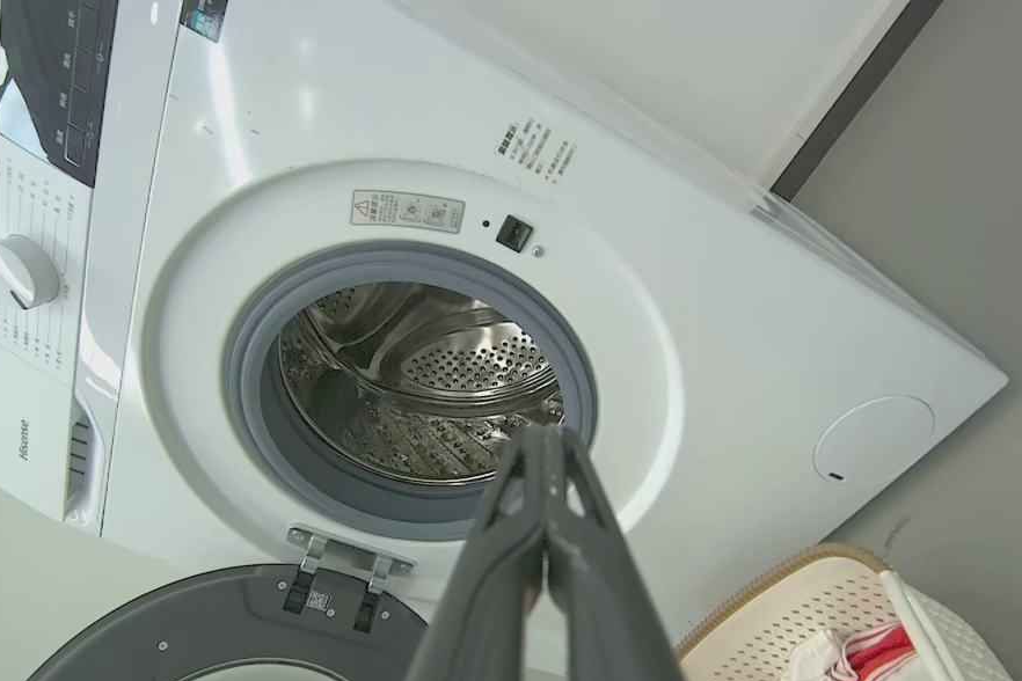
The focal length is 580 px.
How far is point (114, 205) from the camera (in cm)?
40.7
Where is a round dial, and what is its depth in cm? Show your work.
Location: (16, 256)
Edge pixels: (7, 238), (45, 301)
Apparent size = √((45 − 7)² + (301 − 238)²) = 74 px
Real size ≈ 5.2 cm
Depth = focal length × real size ÷ apparent size = 580 × 5.2 ÷ 74 = 40.8 cm
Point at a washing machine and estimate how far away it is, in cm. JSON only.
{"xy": [362, 253], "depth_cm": 44.3}
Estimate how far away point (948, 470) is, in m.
0.561
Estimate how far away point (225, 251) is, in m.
0.437
